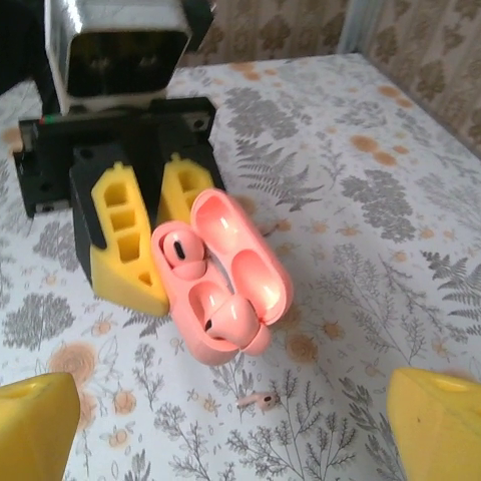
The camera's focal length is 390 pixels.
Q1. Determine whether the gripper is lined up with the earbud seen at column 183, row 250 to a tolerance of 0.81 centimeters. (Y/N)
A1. N

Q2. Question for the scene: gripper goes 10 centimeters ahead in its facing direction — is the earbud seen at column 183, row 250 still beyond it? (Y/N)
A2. N

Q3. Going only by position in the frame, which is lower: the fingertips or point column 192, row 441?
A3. point column 192, row 441

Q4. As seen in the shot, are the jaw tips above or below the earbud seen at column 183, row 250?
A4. below

